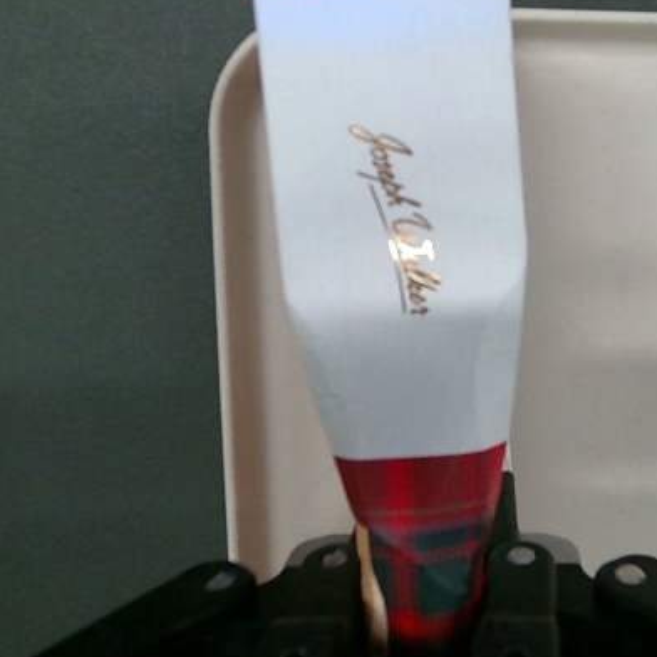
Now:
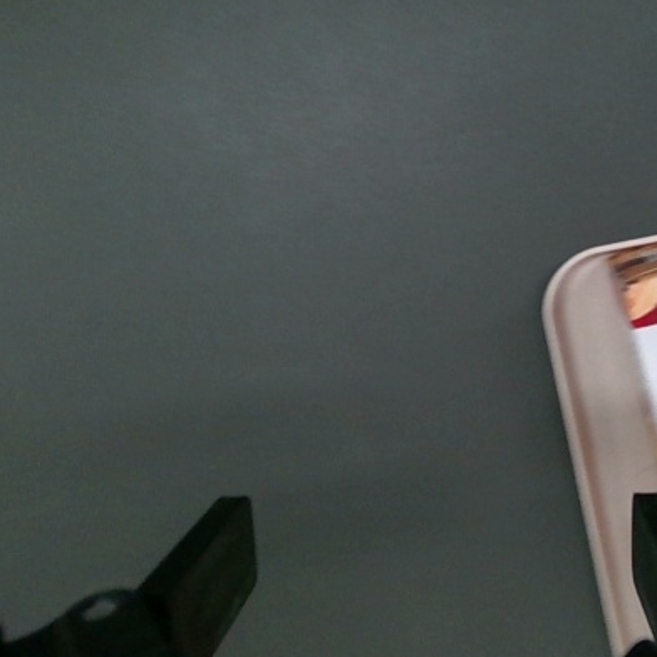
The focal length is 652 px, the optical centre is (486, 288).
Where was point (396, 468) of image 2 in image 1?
out of view
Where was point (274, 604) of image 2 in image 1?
out of view
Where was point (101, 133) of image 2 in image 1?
out of view
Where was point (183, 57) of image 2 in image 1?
out of view
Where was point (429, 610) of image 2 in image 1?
out of view
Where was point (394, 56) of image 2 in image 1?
out of view
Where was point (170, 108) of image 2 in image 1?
out of view
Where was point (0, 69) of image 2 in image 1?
out of view
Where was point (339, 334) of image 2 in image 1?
out of view
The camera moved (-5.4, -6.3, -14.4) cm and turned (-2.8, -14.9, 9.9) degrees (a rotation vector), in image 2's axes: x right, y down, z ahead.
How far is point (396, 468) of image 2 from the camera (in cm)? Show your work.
Same point in image 1: out of view, so can't triangulate
Depth ≈ 37.0 cm
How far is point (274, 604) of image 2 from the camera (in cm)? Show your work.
Same point in image 1: out of view, so can't triangulate
Depth ≈ 39.6 cm
